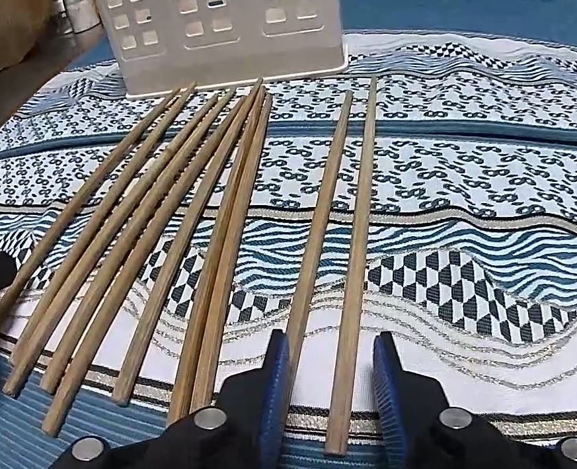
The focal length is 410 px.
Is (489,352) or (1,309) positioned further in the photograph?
(1,309)

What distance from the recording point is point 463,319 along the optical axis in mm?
147

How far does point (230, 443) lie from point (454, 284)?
0.117 meters

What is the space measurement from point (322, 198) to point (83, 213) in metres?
0.150

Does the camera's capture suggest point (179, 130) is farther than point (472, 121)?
Yes

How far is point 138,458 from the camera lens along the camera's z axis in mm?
73

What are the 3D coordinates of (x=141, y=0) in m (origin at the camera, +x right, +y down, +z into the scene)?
(-0.114, -0.173, 0.254)

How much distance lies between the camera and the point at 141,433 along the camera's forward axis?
0.138 m

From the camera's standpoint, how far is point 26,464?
13.1 cm

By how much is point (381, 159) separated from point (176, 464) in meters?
0.189

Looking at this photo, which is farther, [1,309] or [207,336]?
[1,309]

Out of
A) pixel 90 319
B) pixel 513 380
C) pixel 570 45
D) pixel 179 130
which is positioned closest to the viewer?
pixel 513 380

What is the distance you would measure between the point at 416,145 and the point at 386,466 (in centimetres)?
17.1

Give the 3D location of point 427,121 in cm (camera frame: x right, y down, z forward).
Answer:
(8.3, -6.9, 23.0)

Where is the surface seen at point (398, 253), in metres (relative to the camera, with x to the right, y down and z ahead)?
(0.049, 0.008, 0.176)

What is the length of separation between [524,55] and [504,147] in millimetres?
142

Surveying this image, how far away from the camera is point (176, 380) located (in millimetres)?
146

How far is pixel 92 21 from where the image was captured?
0.683 meters

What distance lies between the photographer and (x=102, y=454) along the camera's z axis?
0.218 ft

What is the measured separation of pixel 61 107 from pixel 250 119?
238 millimetres

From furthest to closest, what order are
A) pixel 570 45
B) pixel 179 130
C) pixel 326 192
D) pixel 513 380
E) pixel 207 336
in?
pixel 570 45
pixel 179 130
pixel 326 192
pixel 207 336
pixel 513 380

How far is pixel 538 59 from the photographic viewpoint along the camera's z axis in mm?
273

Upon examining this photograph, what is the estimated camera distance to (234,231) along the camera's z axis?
0.192 m
